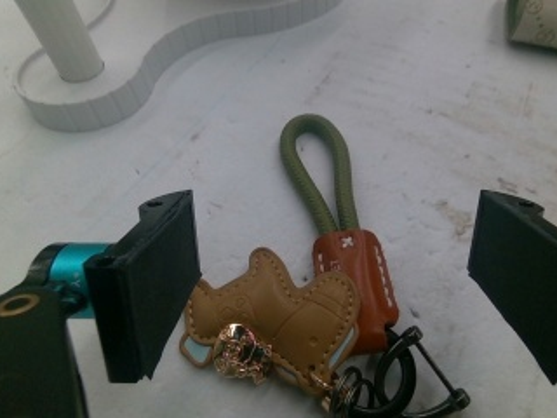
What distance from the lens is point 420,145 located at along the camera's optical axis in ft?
0.557

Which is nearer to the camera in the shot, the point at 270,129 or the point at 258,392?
the point at 258,392

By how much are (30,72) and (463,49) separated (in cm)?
22.9

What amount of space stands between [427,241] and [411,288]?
0.021 metres

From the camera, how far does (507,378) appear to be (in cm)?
11.2

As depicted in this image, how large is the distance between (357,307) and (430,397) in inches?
1.40

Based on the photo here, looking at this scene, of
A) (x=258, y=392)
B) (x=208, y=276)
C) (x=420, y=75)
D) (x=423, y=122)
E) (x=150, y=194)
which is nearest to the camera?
(x=258, y=392)

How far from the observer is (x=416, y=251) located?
0.138 meters

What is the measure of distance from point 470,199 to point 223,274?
0.341 ft

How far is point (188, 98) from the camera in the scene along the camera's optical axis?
192mm

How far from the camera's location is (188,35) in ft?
0.690

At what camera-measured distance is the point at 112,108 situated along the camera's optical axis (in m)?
0.178

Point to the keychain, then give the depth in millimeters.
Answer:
(307,305), 113 millimeters

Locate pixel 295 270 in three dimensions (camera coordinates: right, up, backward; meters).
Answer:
(0.006, -0.022, -0.136)

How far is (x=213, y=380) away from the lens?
11.6cm

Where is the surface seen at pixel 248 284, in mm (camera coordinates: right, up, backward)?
(-9, -24, -121)

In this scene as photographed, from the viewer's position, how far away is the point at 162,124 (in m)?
0.182

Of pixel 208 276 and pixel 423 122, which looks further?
pixel 423 122
